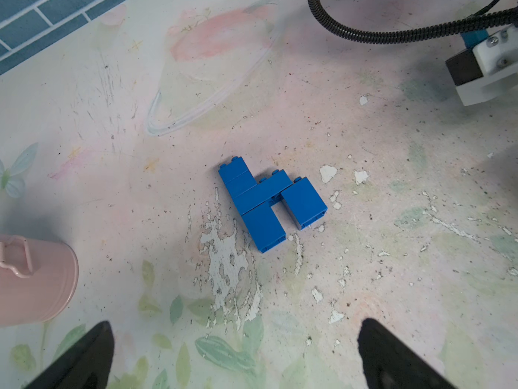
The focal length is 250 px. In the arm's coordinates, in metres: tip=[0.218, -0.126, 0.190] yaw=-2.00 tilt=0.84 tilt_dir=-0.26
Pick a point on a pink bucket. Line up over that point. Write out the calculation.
Pink bucket: at (24, 277)
Where the gripper would land: (267, 296)
Offset right in the picture ≈ -0.232 m
Offset up in the picture ≈ 0.018 m
Picture right, in the arm's axes = (cos(yaw), sin(yaw)) = (cos(-2.00), sin(-2.00)) = (-0.416, -0.909)
Picture up, in the arm's axes = (-sin(yaw), cos(yaw)) = (0.909, -0.416)
Move = offset right × picture right + offset up × picture up = -0.232 × (-0.416, -0.909) + 0.018 × (0.909, -0.416) = (0.113, 0.203) m
Target = tip + move = (0.218, -0.126) + (0.113, 0.203) = (0.331, 0.077) m
Length of the move = √(0.113² + 0.203²) = 0.232 m
Lined up already (within 0.02 m)? 0.232 ≥ 0.02, so no
